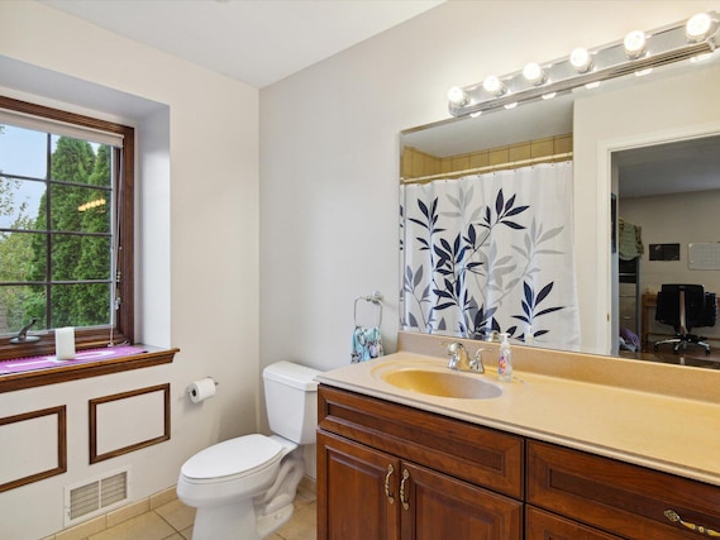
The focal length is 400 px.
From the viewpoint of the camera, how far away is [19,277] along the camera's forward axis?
2.07 metres

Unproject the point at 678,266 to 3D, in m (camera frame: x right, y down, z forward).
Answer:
(1.02, -0.01, 1.26)

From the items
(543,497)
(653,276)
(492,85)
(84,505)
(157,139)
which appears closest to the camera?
(543,497)

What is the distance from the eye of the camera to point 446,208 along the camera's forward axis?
5.92ft

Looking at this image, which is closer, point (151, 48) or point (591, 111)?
point (591, 111)

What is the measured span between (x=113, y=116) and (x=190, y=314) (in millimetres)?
1225

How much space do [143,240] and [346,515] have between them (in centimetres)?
190

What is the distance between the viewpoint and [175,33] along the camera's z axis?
79.1 inches

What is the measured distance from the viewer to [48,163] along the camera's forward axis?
85.2 inches

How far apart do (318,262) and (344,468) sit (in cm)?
114

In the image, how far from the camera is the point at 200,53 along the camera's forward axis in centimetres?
220

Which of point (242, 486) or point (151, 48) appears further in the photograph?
point (151, 48)

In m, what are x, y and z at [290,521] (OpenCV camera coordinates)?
(-0.35, 1.28, 2.06)

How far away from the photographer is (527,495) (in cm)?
102

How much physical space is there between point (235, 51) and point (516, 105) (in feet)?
4.92

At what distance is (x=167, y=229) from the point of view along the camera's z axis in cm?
225

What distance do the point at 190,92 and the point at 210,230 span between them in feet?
2.57

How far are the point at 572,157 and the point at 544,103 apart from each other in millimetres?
244

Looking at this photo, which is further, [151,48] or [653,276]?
[151,48]

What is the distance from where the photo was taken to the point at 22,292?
208cm

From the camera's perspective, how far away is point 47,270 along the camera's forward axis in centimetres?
216

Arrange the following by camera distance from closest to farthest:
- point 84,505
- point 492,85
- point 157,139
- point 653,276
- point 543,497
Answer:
point 543,497 < point 653,276 < point 492,85 < point 84,505 < point 157,139

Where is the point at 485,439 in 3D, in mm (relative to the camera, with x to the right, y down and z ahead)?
(343, 464, 1093)
